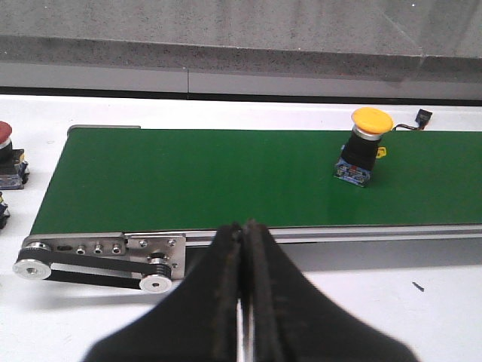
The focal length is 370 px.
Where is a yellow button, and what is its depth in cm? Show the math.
Position in the image: (370, 120)
Endpoints: (351, 115), (392, 125)
Apparent size = √((392 − 351)² + (125 − 115)²) = 42 px
Real size ≈ 3.9 cm
Depth = focal length × real size / apparent size = 370 × 3.9 / 42 = 34.4 cm
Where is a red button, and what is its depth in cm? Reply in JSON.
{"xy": [5, 130], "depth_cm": 39.5}
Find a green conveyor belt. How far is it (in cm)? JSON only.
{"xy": [121, 179], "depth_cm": 36.4}
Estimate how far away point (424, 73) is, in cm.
61.3
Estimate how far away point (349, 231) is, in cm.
34.7
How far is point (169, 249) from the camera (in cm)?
33.1
